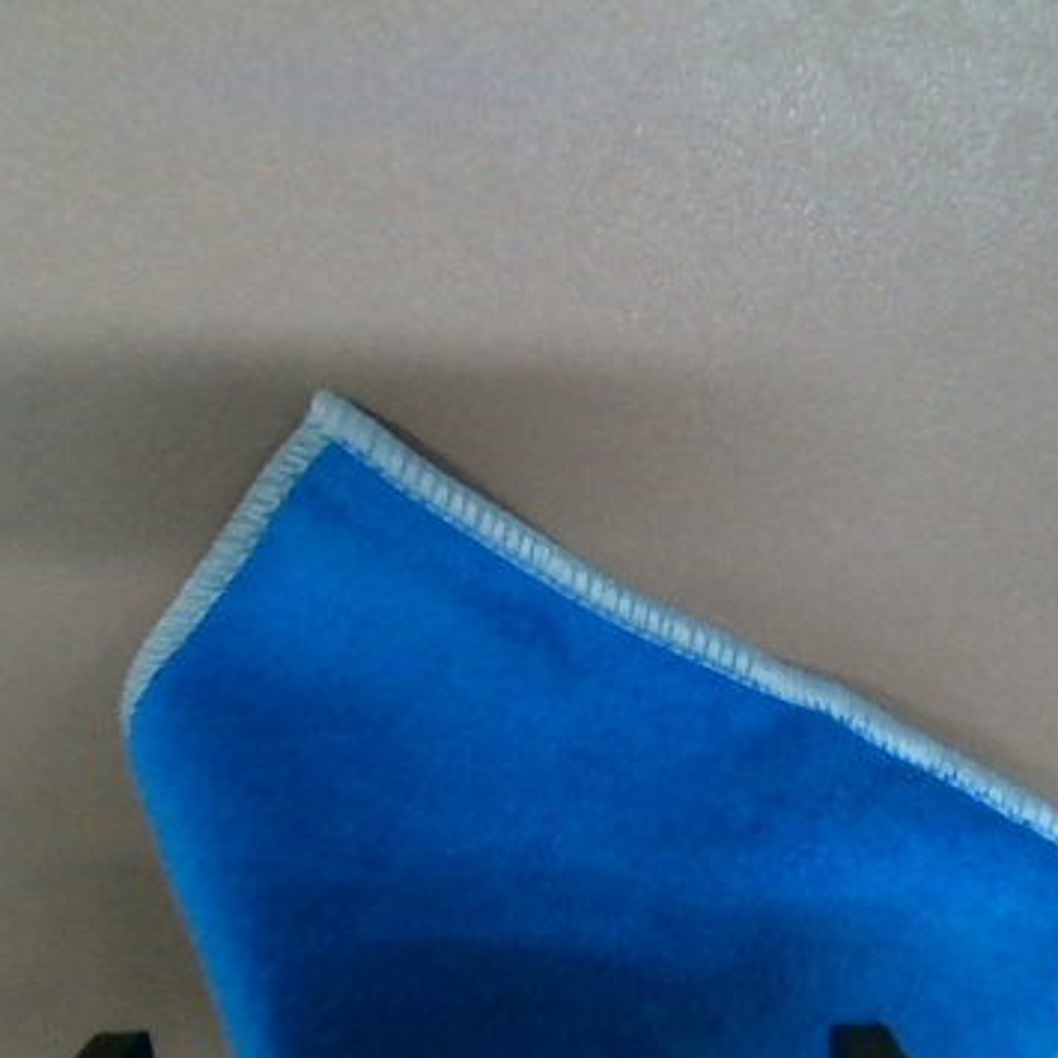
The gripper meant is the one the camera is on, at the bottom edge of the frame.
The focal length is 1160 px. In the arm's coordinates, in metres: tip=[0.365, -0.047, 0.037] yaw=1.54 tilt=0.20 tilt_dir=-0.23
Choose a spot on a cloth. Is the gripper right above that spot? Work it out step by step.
Cloth: at (612, 934)
Spot straight below the gripper: (513, 931)
Error right in the picture: about 0.016 m
Error up in the picture: about -0.001 m
Picture right, in the arm's axes = (cos(yaw), sin(yaw)) = (cos(1.54), sin(1.54)) = (0.031, 1.000)
Picture up, in the arm's axes = (-sin(yaw), cos(yaw)) = (-1.000, 0.031)
Move = error right * picture right + error up * picture up = 0.016 * (0.031, 1.000) + (-0.001) * (-1.000, 0.031) = (0.001, 0.016) m
New position = tip + move = (0.365, -0.047) + (0.001, 0.016) = (0.366, -0.031) m
Distance to move = sqrt(0.001^2 + 0.016^2) = 0.016 m
Lined up (within 0.02 m)? 0.016 < 0.02, so yes
